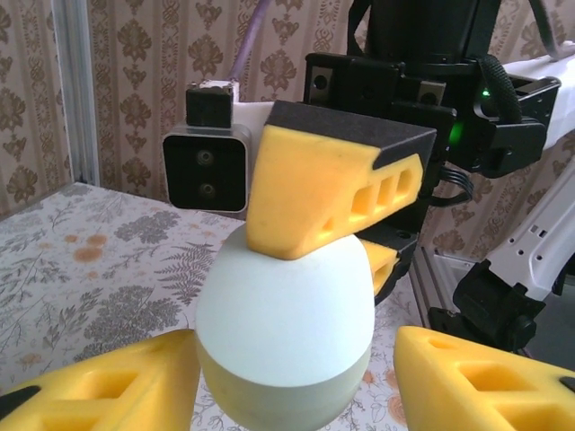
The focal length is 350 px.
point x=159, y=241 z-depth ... 23.9 in
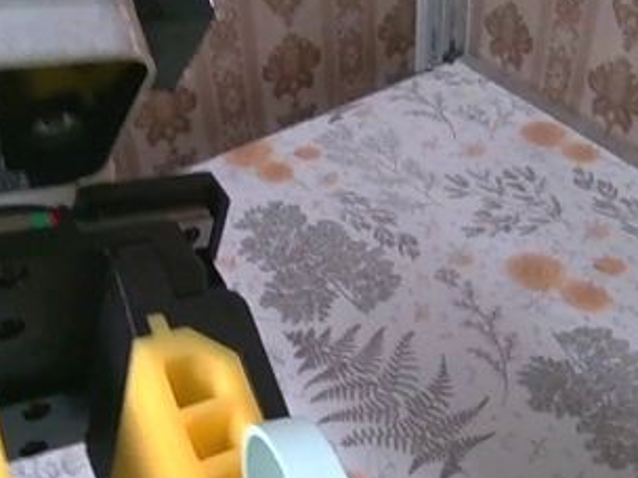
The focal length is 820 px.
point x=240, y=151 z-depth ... 30.0 in
